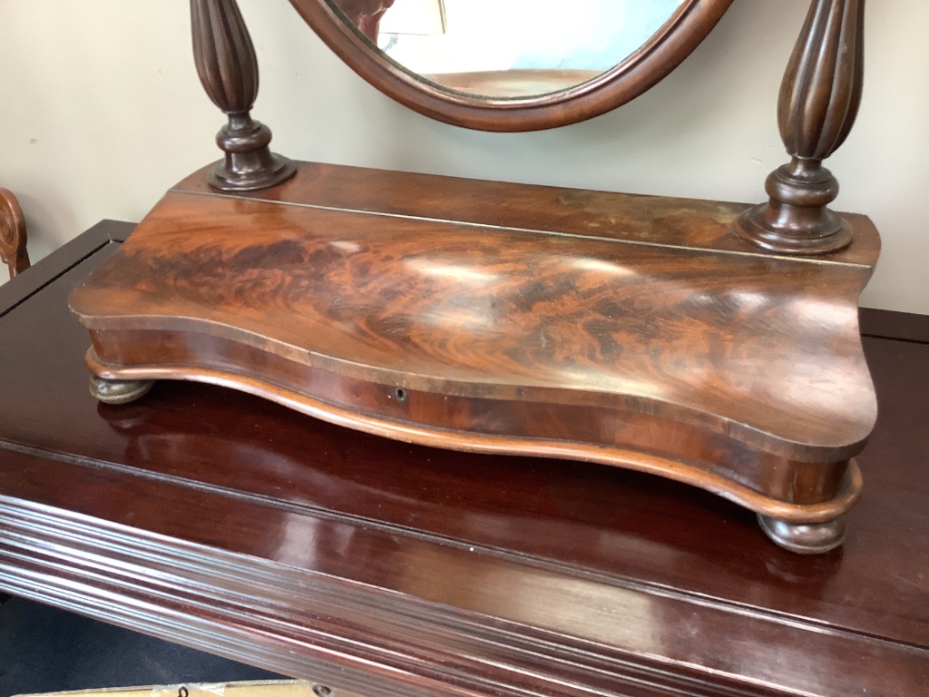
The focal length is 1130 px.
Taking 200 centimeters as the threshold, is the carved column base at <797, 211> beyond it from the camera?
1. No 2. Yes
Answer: 1. No
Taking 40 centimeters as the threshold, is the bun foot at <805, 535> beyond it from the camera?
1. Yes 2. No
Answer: 1. Yes
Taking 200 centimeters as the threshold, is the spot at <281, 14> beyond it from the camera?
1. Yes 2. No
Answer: 2. No
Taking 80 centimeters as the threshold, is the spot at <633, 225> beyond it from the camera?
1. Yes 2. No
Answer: 1. Yes
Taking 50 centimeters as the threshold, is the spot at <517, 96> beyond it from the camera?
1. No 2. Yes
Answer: 2. Yes
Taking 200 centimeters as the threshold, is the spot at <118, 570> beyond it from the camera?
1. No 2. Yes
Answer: 1. No
